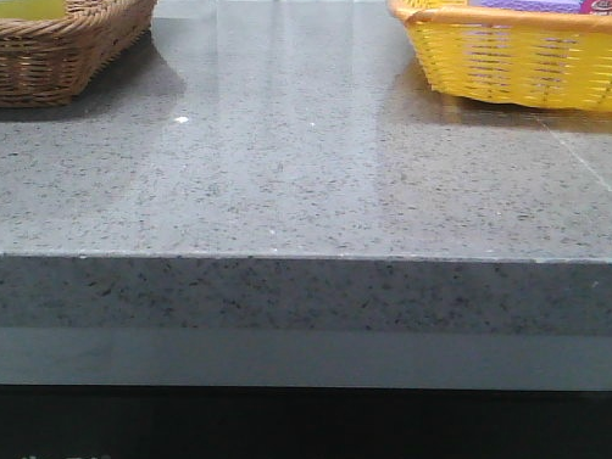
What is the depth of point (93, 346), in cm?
29.5
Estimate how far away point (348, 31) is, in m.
0.870
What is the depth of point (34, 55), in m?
0.377
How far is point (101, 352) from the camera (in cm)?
29.6
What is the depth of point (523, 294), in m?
0.254
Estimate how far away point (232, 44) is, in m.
0.852
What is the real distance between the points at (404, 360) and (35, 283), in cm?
17.6
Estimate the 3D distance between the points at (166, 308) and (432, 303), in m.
0.115
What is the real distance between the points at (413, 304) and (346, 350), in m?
0.053
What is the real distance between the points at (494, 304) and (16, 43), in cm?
30.7
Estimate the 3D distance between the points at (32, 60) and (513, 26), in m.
0.293
